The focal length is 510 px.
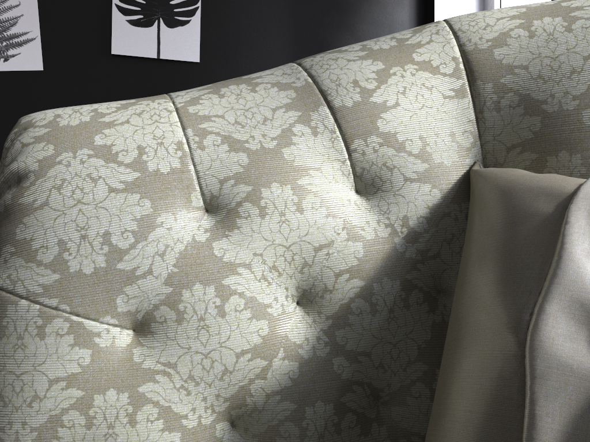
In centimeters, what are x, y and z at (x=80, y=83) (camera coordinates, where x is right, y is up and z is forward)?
(-98, 68, 234)

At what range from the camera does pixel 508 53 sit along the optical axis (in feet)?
2.43

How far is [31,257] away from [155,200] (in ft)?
0.53

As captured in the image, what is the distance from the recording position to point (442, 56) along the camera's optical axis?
775mm

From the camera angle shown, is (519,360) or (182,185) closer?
(519,360)

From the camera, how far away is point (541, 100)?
70 cm

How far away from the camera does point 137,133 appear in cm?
69

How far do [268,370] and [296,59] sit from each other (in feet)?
7.29

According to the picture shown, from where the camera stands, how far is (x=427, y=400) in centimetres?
69

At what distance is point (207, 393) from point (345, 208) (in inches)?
12.0

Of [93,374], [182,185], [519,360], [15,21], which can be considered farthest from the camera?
[15,21]

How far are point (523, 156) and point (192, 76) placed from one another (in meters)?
2.05

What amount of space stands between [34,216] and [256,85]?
373 millimetres

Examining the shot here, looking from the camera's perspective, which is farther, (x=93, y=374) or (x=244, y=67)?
(x=244, y=67)

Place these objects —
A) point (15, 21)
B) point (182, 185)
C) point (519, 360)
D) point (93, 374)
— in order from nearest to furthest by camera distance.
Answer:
point (519, 360)
point (93, 374)
point (182, 185)
point (15, 21)

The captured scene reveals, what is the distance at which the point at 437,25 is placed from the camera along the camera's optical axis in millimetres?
837

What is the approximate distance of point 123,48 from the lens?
7.78 ft

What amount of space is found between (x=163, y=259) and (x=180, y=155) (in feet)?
0.47

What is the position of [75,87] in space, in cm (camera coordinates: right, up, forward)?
(-101, 66, 234)

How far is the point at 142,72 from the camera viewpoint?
2.41m

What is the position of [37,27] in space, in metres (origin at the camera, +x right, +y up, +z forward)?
(-1.15, 0.91, 2.29)

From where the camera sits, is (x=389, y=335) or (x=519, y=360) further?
(x=389, y=335)

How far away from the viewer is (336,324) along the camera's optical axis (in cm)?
68
